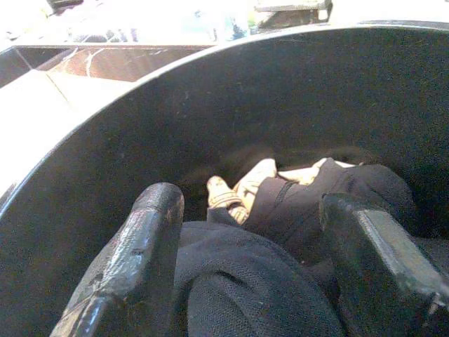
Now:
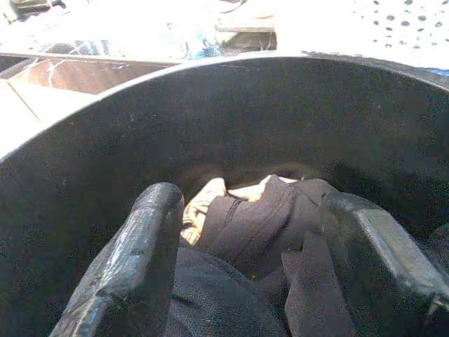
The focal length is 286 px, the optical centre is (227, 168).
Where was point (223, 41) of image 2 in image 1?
[261, 22]
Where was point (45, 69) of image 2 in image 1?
[84, 59]
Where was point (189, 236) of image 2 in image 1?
[238, 215]
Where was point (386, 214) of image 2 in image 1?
on the gripper
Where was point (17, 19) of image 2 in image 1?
[53, 13]
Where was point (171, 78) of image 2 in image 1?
[222, 54]
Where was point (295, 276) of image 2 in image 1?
hidden
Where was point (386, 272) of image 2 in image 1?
on the gripper
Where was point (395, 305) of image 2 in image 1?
on the gripper
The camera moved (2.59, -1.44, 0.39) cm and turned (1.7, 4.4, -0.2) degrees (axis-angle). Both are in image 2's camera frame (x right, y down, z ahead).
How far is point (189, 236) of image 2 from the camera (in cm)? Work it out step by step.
Match in image 1: (238, 215)
Lens distortion: small
Corrected for the turn = (238, 215) rotated by (-1.7, -4.4, 0.2) degrees = (216, 224)
Shift in x = 216 − 189 = 27 px
Pixels from centre = 216 − 227 = -11 px
Depth = (focal length × move right − pixels from centre × move ahead) ÷ shift = (286 × 2.59 − (-11) × 0.39) ÷ 27 = (740.74 − (-4.29)) ÷ 27 = 745.03 ÷ 27 = 27.6 cm
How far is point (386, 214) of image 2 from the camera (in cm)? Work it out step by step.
Match in image 1: it moves with the camera, so can't triangulate
Estimated depth ≈ 7.6 cm
